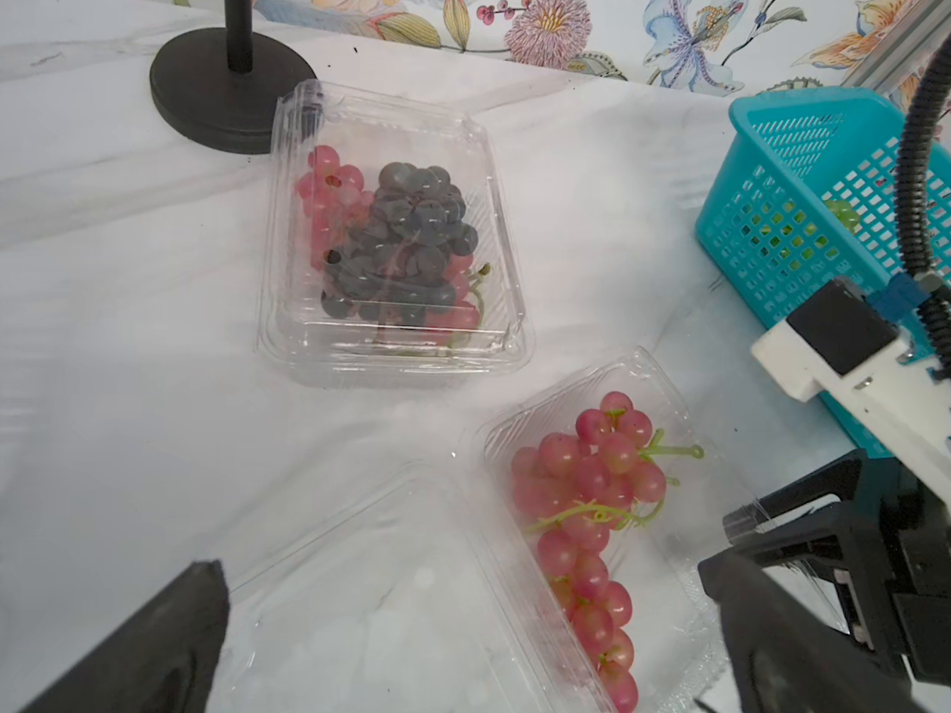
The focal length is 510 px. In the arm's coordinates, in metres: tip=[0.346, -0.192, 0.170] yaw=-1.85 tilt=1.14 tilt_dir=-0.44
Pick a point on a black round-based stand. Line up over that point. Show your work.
Black round-based stand: pixel (216, 103)
Spot straight below the gripper: (356, 657)
Gap right in the picture ≈ -0.131 m
Gap up in the picture ≈ 0.280 m
Picture right, in the arm's axes = (cos(yaw), sin(yaw)) = (cos(-1.85), sin(-1.85)) = (-0.276, -0.961)
Picture up, in the arm's axes = (-sin(yaw), cos(yaw)) = (0.961, -0.276)
Move = gap right × picture right + gap up × picture up = -0.131 × (-0.276, -0.961) + 0.280 × (0.961, -0.276) = (0.305, 0.049) m
Target = tip + move = (0.346, -0.192) + (0.305, 0.049) = (0.651, -0.143) m
Distance to move = √(0.305² + 0.049²) = 0.309 m
Lined up already (within 0.02 m)? 0.309 ≥ 0.02, so no
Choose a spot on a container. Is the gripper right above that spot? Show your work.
Container: pixel (654, 553)
Spot straight below the gripper: (356, 657)
Gap right in the picture ≈ 0.158 m
Gap up in the picture ≈ 0.047 m
Picture right, in the arm's axes = (cos(yaw), sin(yaw)) = (cos(-1.85), sin(-1.85)) = (-0.276, -0.961)
Picture up, in the arm's axes = (-sin(yaw), cos(yaw)) = (0.961, -0.276)
Move = gap right × picture right + gap up × picture up = 0.158 × (-0.276, -0.961) + 0.047 × (0.961, -0.276) = (0.002, -0.165) m
Target = tip + move = (0.346, -0.192) + (0.002, -0.165) = (0.348, -0.357) m
Distance to move = √(0.002² + (-0.165)²) = 0.165 m
Lined up (within 0.02 m)? 0.165 ≥ 0.02, so no
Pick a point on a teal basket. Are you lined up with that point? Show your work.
Teal basket: pixel (795, 223)
Spot straight below the gripper: (356, 657)
Gap right in the picture ≈ 0.261 m
Gap up in the picture ≈ 0.238 m
Picture right, in the arm's axes = (cos(yaw), sin(yaw)) = (cos(-1.85), sin(-1.85)) = (-0.276, -0.961)
Picture up, in the arm's axes = (-sin(yaw), cos(yaw)) = (0.961, -0.276)
Move = gap right × picture right + gap up × picture up = 0.261 × (-0.276, -0.961) + 0.238 × (0.961, -0.276) = (0.157, -0.317) m
Target = tip + move = (0.346, -0.192) + (0.157, -0.317) = (0.503, -0.509) m
Distance to move = √(0.157² + (-0.317)²) = 0.354 m
Lined up (within 0.02 m)? 0.354 ≥ 0.02, so no
